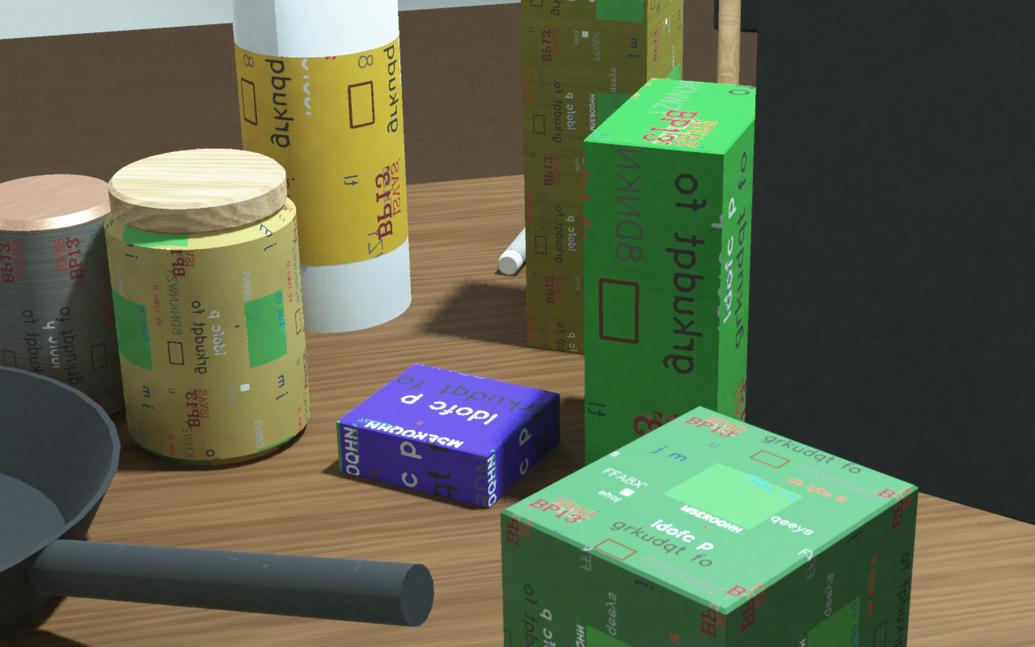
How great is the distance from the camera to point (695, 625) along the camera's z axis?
382 mm

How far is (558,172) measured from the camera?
94.2 centimetres

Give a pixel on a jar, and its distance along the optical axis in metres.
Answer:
(208, 305), 0.833 metres

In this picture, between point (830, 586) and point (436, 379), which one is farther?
point (436, 379)

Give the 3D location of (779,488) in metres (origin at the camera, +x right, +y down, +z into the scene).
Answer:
(0.060, 0.038, 0.421)

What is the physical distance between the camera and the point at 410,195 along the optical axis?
3.991 ft

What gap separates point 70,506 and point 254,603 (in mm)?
185

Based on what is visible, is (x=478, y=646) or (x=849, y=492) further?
(x=478, y=646)

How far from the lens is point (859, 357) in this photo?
645 mm

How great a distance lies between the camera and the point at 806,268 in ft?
2.12

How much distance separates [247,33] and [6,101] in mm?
3784

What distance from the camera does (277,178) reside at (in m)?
0.85

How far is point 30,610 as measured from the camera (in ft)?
2.45

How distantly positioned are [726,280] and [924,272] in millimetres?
174

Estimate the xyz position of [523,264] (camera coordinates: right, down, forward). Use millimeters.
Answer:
(4, -35, 1099)

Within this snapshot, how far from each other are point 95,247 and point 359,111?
166mm

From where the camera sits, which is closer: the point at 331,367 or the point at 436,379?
the point at 436,379

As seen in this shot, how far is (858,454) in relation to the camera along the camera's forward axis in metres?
0.66
